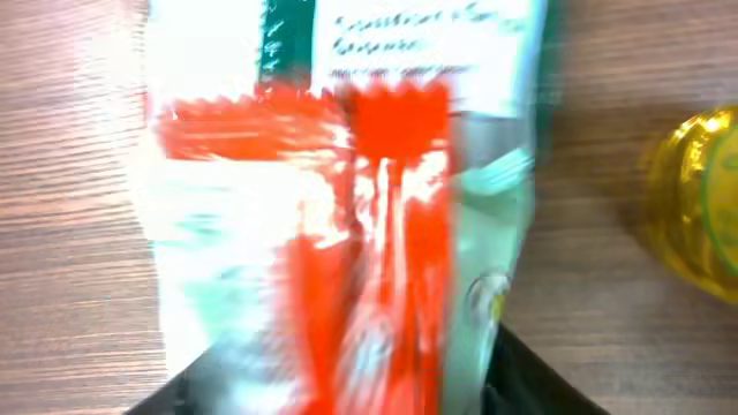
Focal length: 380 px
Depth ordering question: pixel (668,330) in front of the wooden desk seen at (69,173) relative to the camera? yes
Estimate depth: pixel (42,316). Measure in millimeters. approximately 167mm
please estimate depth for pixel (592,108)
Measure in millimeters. approximately 130mm
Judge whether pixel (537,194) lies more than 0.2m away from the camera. no
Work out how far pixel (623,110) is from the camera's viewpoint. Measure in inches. approximately 5.1in
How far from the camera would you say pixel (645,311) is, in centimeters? approximately 13.5cm
